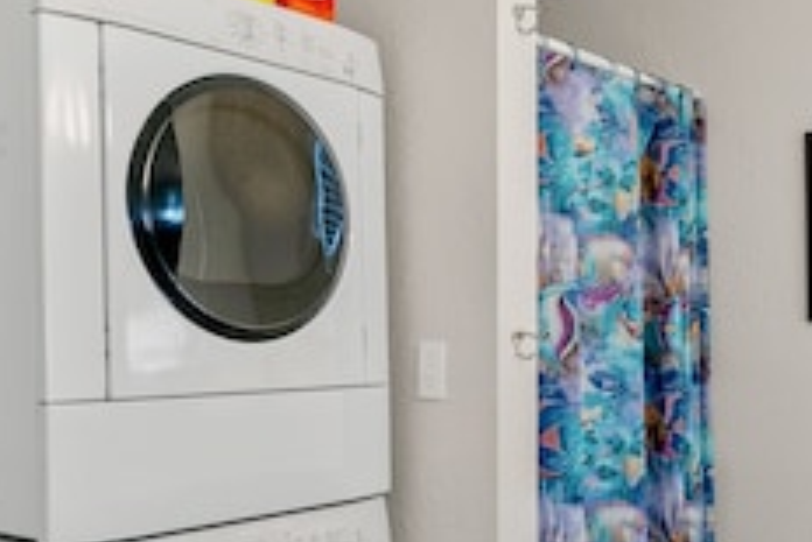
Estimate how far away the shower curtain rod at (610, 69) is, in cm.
237.3
